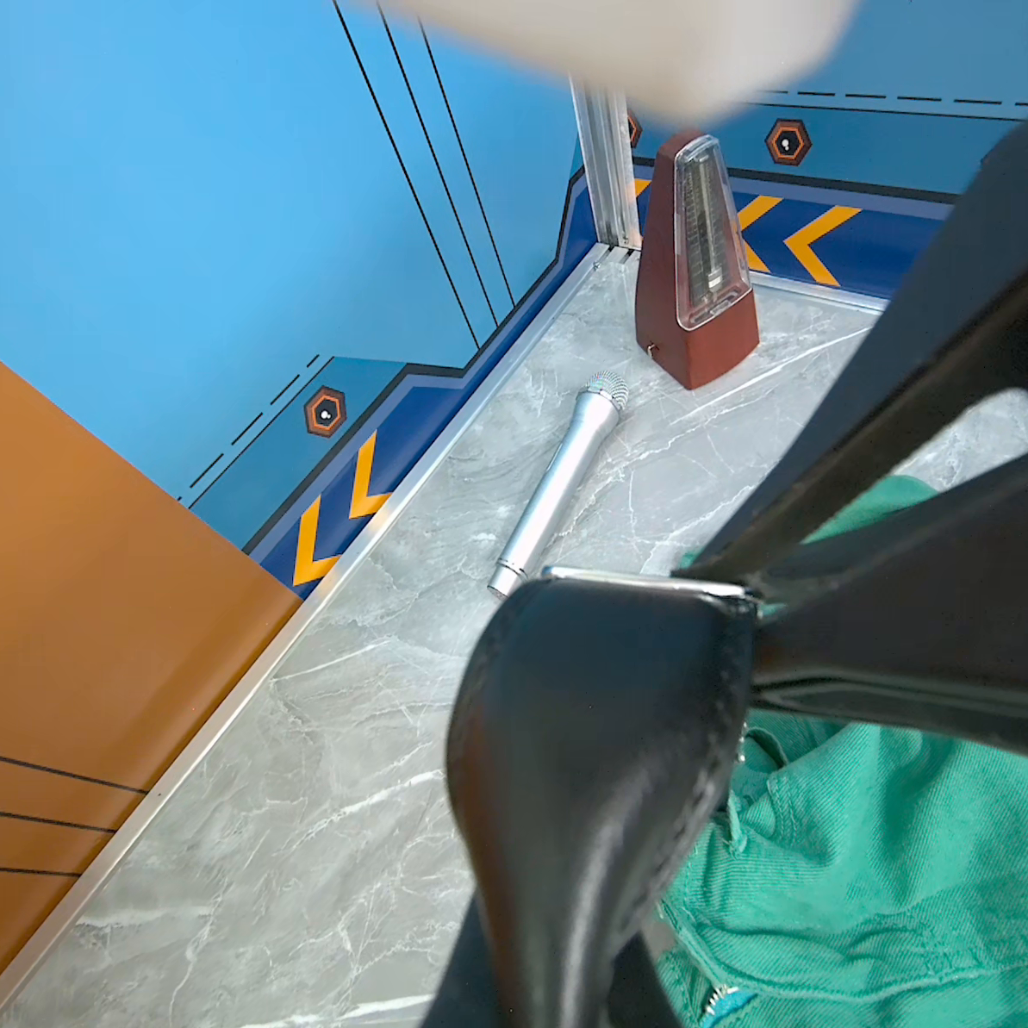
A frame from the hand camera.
Which way should the brown metronome located at 693,307 be pushed to move it toward the middle of the photo, left or right?
[a] right
[b] left

[b] left

Which vertical rule-of-thirds line is the brown metronome located at 693,307 nearer to: left or right?
[a] right
[b] left

[a] right

